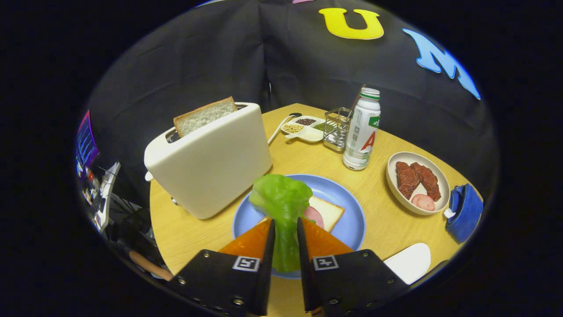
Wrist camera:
Query: If you measured from the camera, would the white bottle seen at <361, 130> or the green lettuce leaf seen at <281, 198> be closer?
[1] the white bottle [2] the green lettuce leaf
Result: 2
Query: How far off is the pink ham round seen at <313, 215> from whoever took this picture?
[1] 4cm [2] 18cm [3] 9cm
Result: 2
Query: Quick one: depth of the bread slice seen at <204, 116>?
[1] 20cm [2] 30cm [3] 9cm [4] 14cm
Result: 1
Query: Give me the direct distance from the blue plate seen at <347, 220> to the green lettuce leaf seen at <281, 198>.
[1] 6cm [2] 9cm [3] 14cm
Result: 3
Query: Estimate the distance from the camera to the blue plate seen at <347, 220>.
[1] 14cm [2] 21cm
Result: 2
Query: Give me the direct distance from the white toaster seen at <211, 163> to the white bottle seen at <361, 130>.
[1] 7cm [2] 3cm [3] 14cm [4] 27cm
Result: 4
Query: Depth-wise, which is further back, the spot at <305, 91> or the white toaster seen at <211, 163>?
[1] the spot at <305, 91> [2] the white toaster seen at <211, 163>
Result: 1
